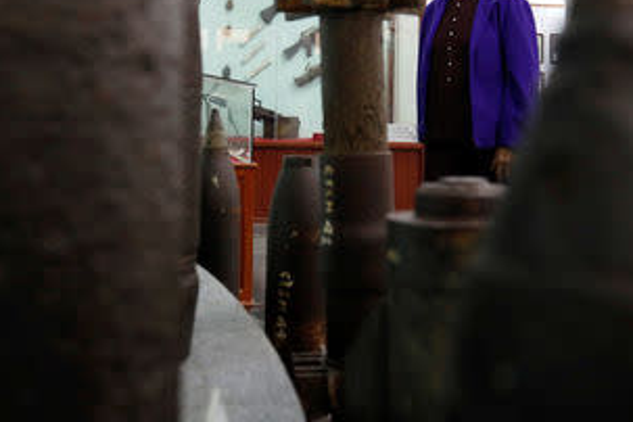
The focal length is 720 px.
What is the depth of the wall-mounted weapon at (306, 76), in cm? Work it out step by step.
Opposite edges: (294, 84), (321, 67)
Real span ≈ 34.6 cm
Span in pixels = √((321 - 294)² + (84 - 67)²) = 32 px
Depth = focal length × real span / span in pixels = 720 × 34.6 / 32 = 778.5 cm
